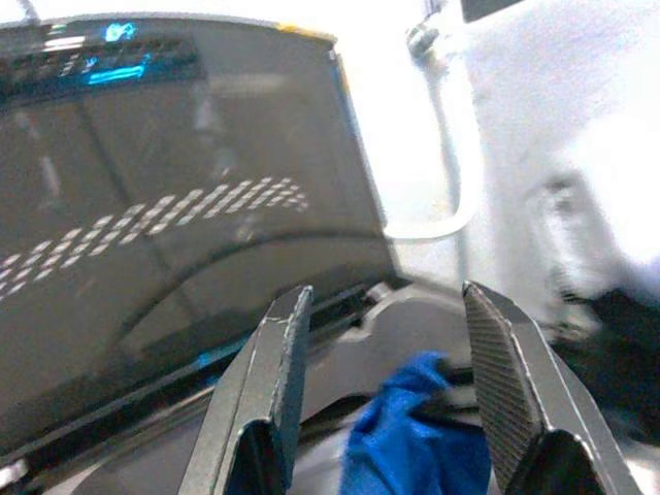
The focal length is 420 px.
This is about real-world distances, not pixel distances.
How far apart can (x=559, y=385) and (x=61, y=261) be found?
0.35m

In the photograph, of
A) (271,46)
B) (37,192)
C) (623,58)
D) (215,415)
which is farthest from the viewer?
(623,58)

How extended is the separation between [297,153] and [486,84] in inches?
19.25

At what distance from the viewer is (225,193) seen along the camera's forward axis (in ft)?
1.25

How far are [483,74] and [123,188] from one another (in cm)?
63.9

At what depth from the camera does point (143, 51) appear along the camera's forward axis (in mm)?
335

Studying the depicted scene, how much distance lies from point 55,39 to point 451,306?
0.40 m

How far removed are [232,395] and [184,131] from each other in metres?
0.33

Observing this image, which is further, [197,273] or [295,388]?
[197,273]

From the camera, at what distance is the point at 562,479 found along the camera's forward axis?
0.07 meters

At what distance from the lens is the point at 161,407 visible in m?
0.37

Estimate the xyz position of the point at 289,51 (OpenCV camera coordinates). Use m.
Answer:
(-0.041, -0.182, 0.391)

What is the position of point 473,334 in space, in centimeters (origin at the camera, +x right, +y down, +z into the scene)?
(3.3, 2.1, 10.0)

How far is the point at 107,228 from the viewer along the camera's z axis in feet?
1.10

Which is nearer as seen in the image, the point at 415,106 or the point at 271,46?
the point at 271,46

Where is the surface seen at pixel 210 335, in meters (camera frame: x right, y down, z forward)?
(-0.113, 0.083, 0.390)

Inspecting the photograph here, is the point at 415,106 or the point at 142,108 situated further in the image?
the point at 415,106

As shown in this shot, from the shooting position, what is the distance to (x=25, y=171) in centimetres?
30.5

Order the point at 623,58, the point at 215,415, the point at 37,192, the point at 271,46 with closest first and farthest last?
the point at 215,415, the point at 37,192, the point at 271,46, the point at 623,58

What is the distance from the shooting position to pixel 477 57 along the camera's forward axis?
0.73 metres

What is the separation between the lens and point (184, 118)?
1.162ft

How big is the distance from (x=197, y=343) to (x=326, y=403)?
14.6 cm

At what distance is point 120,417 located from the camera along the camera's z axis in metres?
0.36
